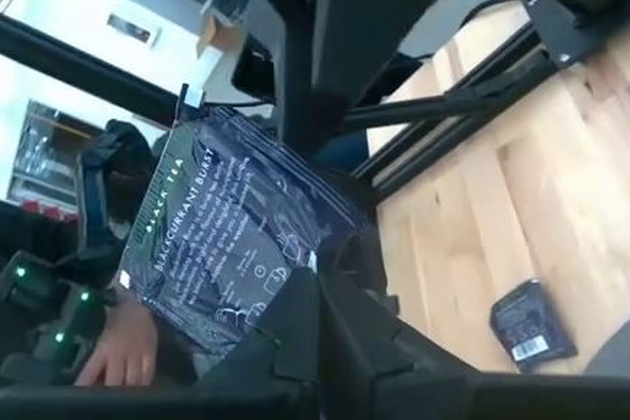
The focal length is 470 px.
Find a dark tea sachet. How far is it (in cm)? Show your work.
Location: (239, 213)
Edge pixels: (153, 310), (292, 154)
Apparent size = √((292 − 153)² + (310 − 154)²) = 209 px
Real size ≈ 5.7 cm
Depth = focal length × real size ÷ apparent size = 470 × 5.7 ÷ 209 = 12.8 cm
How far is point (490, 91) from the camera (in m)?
0.527
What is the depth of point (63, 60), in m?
0.516
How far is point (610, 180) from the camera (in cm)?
40.8
